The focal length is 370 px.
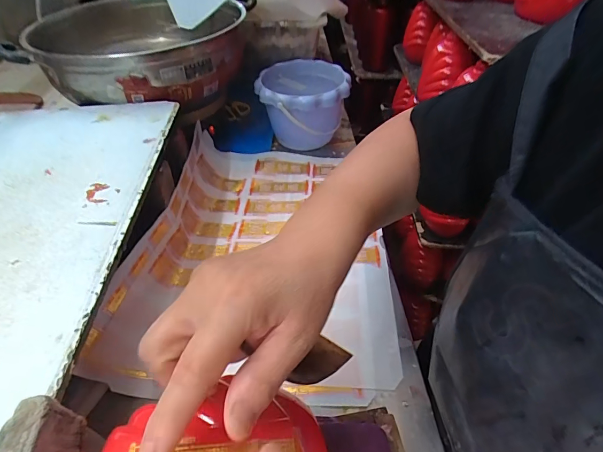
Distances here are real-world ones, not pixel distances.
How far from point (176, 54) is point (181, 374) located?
0.45 meters

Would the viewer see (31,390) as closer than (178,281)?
Yes

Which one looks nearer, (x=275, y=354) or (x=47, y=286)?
(x=275, y=354)

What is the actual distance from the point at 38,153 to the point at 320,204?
38.3cm

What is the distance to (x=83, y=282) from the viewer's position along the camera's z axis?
0.31 meters

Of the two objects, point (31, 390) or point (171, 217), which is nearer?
point (31, 390)

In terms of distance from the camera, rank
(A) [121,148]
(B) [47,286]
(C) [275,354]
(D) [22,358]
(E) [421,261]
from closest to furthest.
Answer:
(C) [275,354]
(D) [22,358]
(B) [47,286]
(A) [121,148]
(E) [421,261]

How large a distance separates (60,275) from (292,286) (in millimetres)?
226

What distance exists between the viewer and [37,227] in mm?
361

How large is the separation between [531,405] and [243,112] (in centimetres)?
74.2

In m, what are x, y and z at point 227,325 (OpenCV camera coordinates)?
(-0.037, 0.050, 0.187)

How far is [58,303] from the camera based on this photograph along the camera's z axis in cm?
29.6

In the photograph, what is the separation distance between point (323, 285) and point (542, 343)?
0.13m

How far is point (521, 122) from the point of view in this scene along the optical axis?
0.24 meters

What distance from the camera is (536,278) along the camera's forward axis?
0.23 meters

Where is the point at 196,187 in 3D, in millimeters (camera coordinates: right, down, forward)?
(-156, -57, 558)

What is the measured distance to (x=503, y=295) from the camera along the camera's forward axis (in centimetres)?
24.4

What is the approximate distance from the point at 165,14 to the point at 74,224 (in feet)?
1.70

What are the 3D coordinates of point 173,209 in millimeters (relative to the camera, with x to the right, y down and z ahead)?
(-167, -22, 488)

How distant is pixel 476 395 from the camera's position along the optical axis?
0.24 metres

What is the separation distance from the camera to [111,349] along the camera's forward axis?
37.6cm

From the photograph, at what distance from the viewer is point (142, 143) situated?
458 mm

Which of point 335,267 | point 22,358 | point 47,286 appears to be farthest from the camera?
point 47,286
